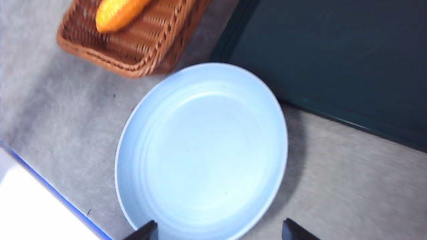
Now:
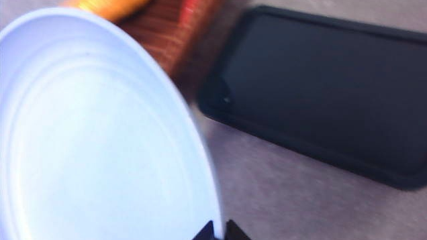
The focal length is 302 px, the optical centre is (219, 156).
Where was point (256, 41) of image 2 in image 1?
out of view
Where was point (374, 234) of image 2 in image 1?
[404, 208]
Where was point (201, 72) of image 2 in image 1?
[217, 31]
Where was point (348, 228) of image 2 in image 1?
[374, 201]
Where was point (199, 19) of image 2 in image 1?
out of view
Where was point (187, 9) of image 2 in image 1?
out of view
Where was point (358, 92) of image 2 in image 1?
[394, 45]
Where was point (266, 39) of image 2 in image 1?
out of view
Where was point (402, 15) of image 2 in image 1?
out of view
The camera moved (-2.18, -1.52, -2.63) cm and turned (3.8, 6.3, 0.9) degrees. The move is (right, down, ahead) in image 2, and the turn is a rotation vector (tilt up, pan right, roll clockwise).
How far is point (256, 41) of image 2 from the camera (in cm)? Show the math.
Same point in image 1: out of view, so can't triangulate
Depth by eye ≈ 37.8 cm
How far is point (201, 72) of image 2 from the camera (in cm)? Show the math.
Same point in image 1: (217, 31)
Lens distortion: small
Corrected for the turn = (217, 31) rotated by (-3.8, -6.3, -0.9) degrees = (182, 53)
Disparity in x = 182 − 201 = -19 px
Pixels from centre = 182 − 219 = -37 px
Depth = (focal length × move right − pixels from centre × move ahead) ÷ disparity = (302 × (-2.18) − (-37) × (-2.63)) ÷ (-19) = (-658.36 − 97.31) ÷ (-19) = -755.67 ÷ (-19) = 39.8 cm
